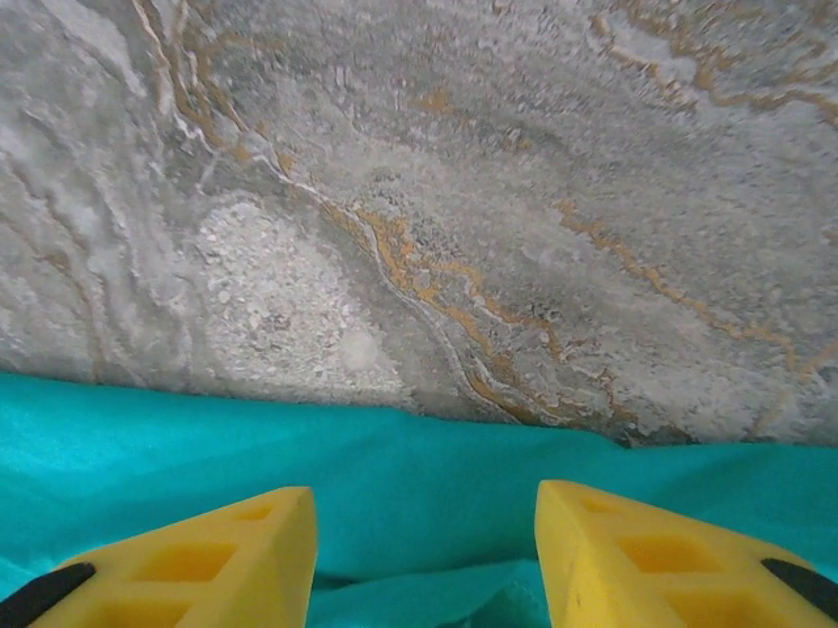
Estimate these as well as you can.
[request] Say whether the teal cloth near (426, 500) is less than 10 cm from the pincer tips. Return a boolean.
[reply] True
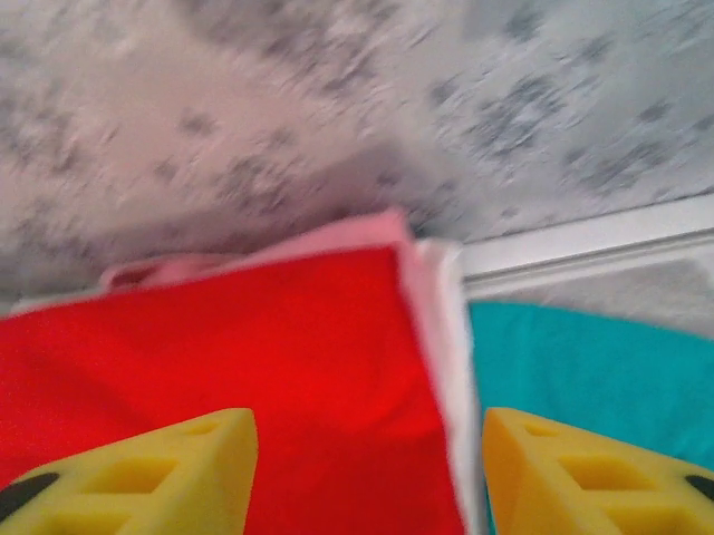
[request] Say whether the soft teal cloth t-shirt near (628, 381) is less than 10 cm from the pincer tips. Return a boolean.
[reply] False
